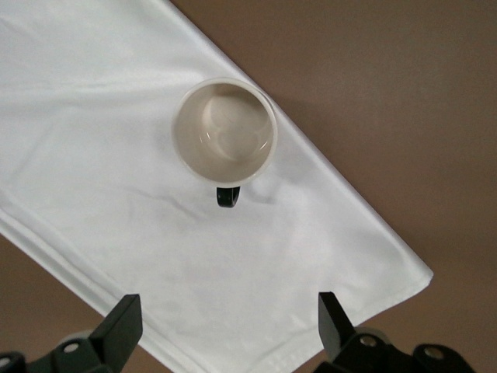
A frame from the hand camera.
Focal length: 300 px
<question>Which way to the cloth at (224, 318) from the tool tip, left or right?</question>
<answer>Hmm, left.</answer>
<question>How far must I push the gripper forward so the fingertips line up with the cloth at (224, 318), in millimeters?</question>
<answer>200 mm in the pointing direction.</answer>
